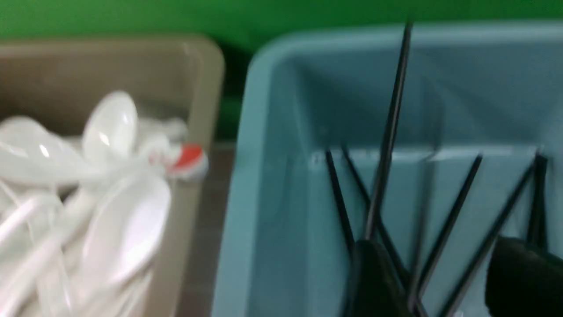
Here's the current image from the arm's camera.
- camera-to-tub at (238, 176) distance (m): 0.164
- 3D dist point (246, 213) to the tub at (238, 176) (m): 0.017
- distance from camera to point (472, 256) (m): 0.222
